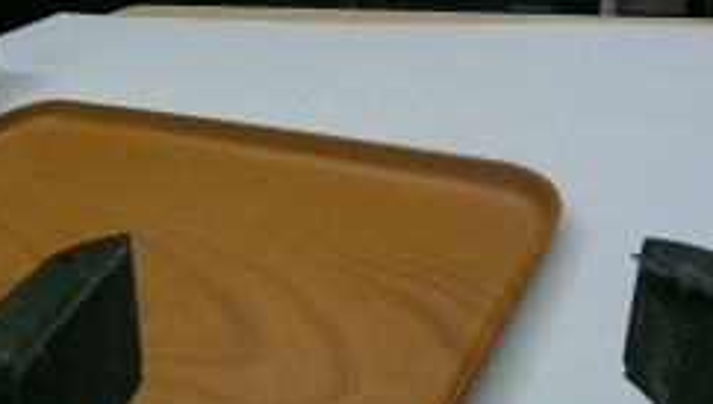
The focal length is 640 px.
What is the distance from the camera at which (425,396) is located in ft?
0.650

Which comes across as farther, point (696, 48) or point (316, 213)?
point (696, 48)

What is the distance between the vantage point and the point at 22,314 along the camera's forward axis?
70mm

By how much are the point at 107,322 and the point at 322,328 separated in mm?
150

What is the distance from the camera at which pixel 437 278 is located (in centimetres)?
24.8

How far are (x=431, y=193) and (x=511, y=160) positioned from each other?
0.171 ft

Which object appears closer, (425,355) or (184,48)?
(425,355)

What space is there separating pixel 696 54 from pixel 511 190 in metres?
0.208

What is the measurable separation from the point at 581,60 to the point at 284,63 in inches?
8.38

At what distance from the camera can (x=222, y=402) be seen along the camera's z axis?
20.4 cm

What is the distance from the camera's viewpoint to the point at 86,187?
13.65 inches

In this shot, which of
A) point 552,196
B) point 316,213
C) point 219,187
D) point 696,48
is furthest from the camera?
point 696,48

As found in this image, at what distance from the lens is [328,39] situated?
0.532 meters

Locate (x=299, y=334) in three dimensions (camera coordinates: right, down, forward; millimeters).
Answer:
(-21, 48, 228)

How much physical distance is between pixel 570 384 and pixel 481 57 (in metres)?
0.298

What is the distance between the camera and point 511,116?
1.215ft

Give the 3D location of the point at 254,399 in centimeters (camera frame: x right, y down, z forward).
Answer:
(-3.3, 6.4, 20.4)

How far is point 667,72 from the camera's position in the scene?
39.6 cm

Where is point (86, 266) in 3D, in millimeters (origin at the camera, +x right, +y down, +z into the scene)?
(-36, 9, 83)

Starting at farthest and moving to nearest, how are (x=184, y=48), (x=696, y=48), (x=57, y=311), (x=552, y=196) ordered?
(x=184, y=48), (x=696, y=48), (x=552, y=196), (x=57, y=311)

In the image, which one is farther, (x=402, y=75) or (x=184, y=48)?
(x=184, y=48)

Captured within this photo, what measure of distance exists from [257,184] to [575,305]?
166 mm

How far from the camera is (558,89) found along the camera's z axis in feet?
1.292
